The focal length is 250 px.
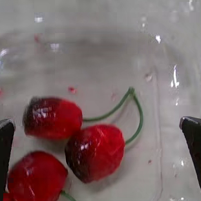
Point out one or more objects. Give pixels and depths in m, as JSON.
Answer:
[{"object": "cherries", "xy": [91, 151], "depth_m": 0.130}]

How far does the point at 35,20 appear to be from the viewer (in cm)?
15.5

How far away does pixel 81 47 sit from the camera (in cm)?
15.5

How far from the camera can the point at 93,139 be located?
0.131 meters

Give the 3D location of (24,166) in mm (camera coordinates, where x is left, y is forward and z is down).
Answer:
(38, 125, 34)

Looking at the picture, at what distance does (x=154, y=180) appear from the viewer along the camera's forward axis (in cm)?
14.4

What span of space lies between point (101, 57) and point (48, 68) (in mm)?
32

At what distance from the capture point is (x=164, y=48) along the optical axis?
0.518 ft

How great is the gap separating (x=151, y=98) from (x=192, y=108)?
0.080 ft

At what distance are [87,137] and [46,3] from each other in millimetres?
88

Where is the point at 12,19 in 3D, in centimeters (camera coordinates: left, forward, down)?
(5.4, 15.3, -5.0)

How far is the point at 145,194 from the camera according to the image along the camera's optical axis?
0.143 metres

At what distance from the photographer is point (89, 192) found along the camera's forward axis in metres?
0.140

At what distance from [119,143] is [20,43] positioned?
0.084 meters

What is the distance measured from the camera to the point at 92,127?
137 mm
